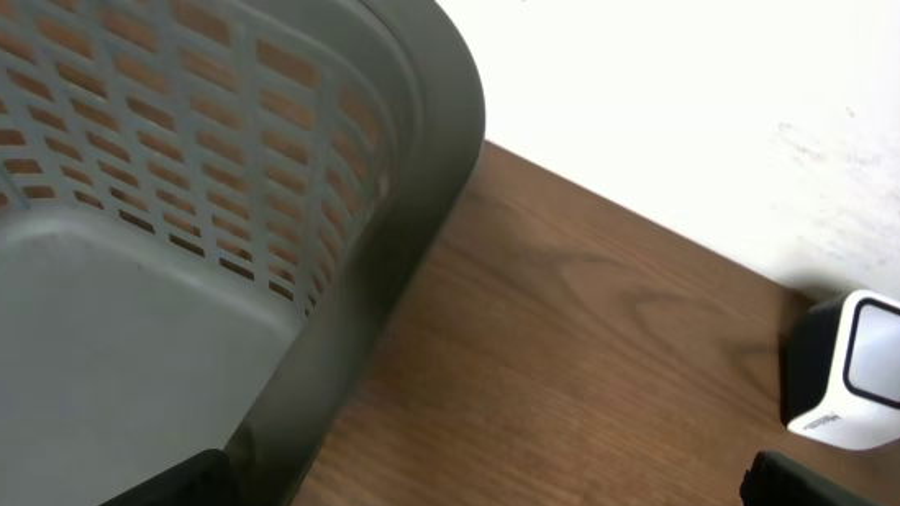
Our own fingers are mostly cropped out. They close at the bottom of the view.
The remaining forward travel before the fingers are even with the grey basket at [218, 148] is 19.3 cm.
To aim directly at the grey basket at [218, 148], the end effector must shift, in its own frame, up.
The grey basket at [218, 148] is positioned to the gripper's left.
